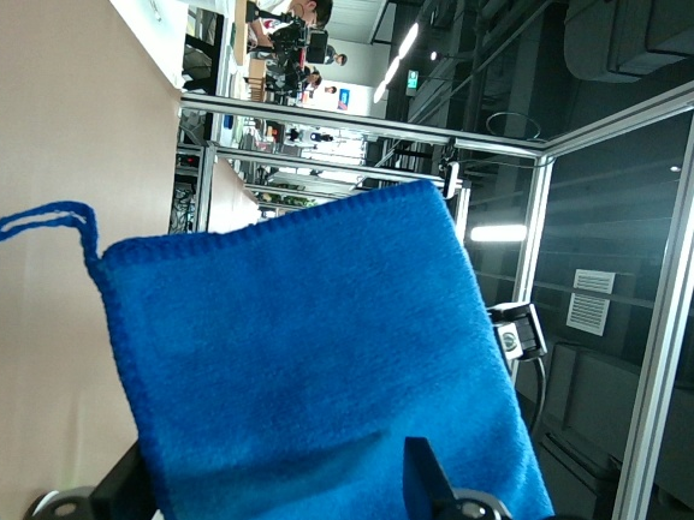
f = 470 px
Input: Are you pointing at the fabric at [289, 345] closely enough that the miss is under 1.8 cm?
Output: No
